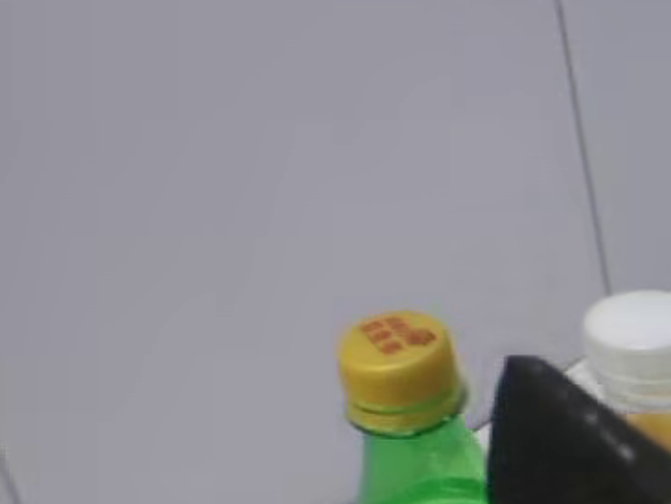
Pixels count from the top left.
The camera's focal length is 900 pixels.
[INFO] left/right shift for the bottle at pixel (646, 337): Right by 15cm.
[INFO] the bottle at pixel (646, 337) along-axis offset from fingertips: 19cm.
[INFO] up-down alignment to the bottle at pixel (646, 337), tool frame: Down by 9cm.
